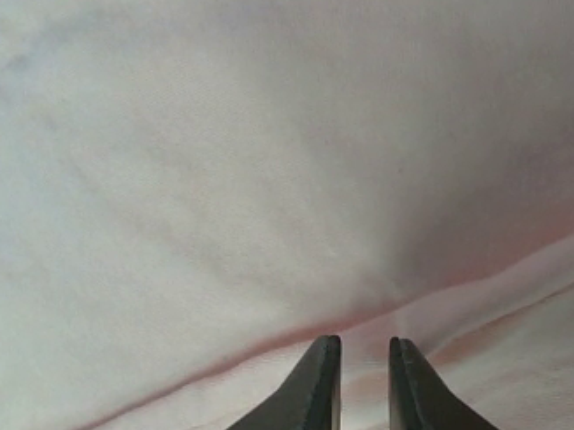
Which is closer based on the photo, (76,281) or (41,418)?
(76,281)

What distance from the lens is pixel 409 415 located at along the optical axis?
0.321 ft

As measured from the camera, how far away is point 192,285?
7.47 inches

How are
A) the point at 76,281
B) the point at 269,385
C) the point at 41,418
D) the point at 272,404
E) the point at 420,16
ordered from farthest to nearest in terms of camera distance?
the point at 41,418, the point at 76,281, the point at 269,385, the point at 420,16, the point at 272,404

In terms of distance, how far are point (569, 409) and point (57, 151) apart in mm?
150

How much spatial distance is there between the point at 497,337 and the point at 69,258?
0.418 ft

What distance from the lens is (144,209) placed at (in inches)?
7.48

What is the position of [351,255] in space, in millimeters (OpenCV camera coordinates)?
(16, 10, 163)

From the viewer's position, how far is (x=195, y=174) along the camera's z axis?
0.178m

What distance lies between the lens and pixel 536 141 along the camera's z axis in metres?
0.134

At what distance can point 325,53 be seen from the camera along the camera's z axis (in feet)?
0.495

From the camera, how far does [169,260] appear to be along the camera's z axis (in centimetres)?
19.1

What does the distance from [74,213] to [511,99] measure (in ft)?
0.418

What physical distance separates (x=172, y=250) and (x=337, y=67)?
70mm

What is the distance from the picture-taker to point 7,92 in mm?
202

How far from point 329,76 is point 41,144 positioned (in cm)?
9.2

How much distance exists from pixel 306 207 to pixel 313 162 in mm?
12

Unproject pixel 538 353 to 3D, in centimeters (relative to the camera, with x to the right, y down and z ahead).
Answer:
(5.6, 3.1, 14.6)

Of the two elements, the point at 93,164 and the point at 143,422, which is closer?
the point at 93,164

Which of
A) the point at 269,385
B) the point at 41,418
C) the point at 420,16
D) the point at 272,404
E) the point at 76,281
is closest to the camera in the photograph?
the point at 272,404

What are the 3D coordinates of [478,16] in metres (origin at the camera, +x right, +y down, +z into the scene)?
(0.037, -0.038, 0.133)

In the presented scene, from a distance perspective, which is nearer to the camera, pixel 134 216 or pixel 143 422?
pixel 134 216

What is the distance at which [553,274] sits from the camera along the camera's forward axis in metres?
0.139
